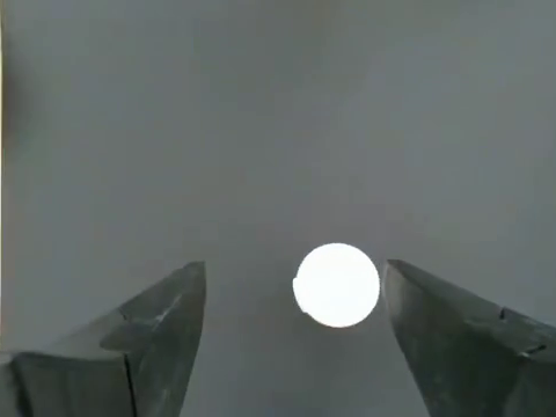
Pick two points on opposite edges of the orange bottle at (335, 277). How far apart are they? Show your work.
Real size ≈ 2.7 cm
Endpoints: (335, 243), (335, 327)
Size in pixels = 327 − 243 = 84 px
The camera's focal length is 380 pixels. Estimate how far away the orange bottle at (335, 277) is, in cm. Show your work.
Depth = focal length × real size / size in pixels = 380 × 2.7 / 84 = 12.2 cm
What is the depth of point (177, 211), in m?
0.201
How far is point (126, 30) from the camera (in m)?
0.225
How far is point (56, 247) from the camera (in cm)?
20.9
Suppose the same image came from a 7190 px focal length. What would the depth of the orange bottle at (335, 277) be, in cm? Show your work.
Depth = focal length × real size / size in pixels = 7190 × 2.7 / 84 = 231.1 cm
